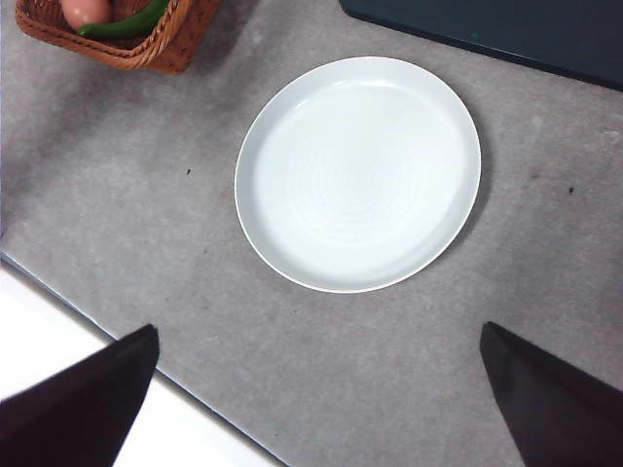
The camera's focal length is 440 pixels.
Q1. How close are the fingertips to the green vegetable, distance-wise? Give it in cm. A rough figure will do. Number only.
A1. 38

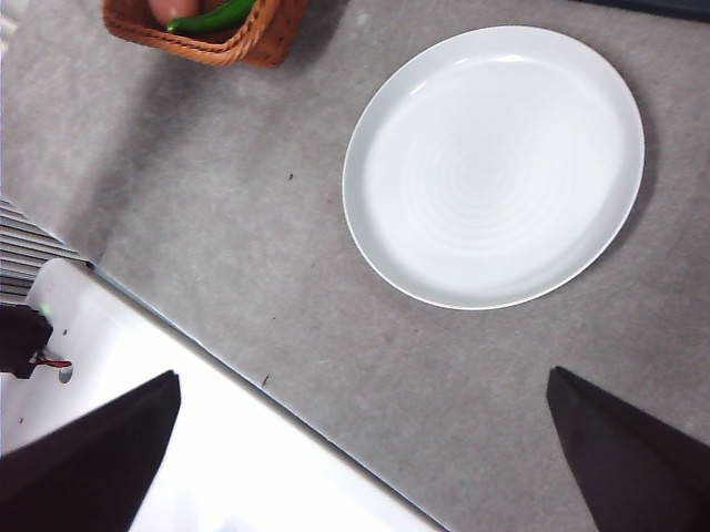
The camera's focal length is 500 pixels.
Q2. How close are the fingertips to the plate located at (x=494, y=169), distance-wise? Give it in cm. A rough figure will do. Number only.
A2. 23

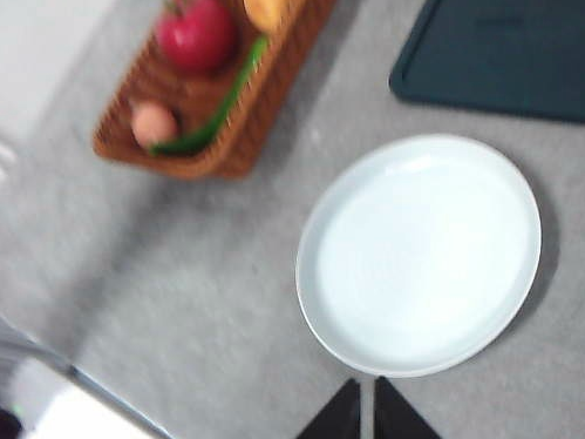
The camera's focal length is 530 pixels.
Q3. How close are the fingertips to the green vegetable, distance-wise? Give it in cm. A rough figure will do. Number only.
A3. 42

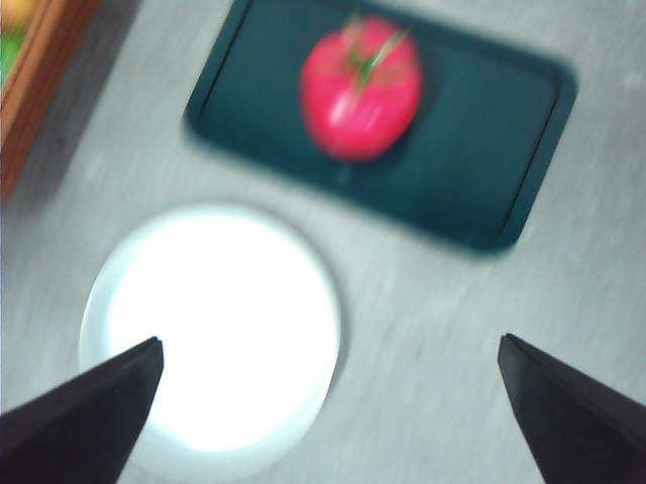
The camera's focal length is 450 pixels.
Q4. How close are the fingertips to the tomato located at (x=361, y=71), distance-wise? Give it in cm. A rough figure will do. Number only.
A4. 21

